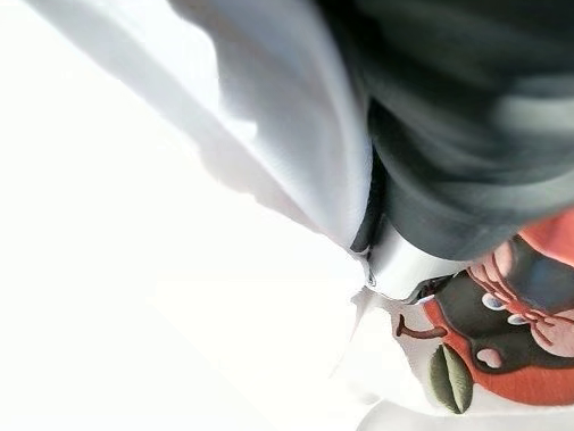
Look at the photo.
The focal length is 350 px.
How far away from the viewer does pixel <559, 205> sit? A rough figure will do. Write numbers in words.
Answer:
seven centimetres
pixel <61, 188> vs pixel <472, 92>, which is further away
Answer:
pixel <61, 188>
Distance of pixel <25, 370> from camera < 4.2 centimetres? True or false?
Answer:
false
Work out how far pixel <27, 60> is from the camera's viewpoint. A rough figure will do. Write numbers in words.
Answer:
eight centimetres
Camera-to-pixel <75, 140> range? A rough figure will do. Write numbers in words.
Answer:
nine centimetres
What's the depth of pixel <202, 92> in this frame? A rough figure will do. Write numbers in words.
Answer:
eight centimetres
